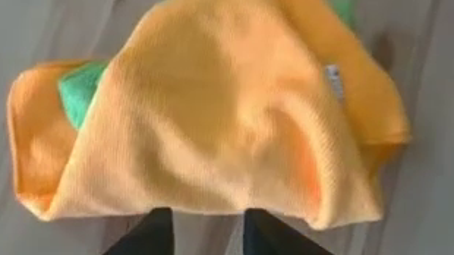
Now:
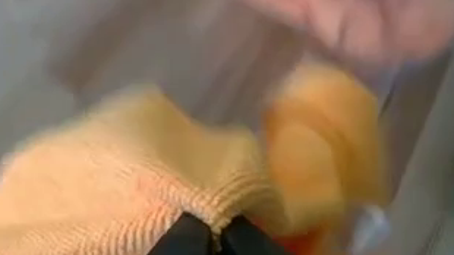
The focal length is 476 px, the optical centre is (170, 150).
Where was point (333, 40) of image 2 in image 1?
out of view
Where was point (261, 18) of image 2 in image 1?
out of view
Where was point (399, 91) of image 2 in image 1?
out of view
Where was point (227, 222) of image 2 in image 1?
on the gripper
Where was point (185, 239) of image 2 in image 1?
on the gripper
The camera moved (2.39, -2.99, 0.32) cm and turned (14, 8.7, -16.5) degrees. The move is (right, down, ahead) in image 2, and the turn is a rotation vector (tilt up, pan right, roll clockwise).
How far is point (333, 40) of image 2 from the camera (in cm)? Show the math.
In image 1: out of view, so can't triangulate
Depth ≈ 43.9 cm
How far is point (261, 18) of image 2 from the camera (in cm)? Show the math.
In image 1: out of view, so can't triangulate
Depth ≈ 43.8 cm
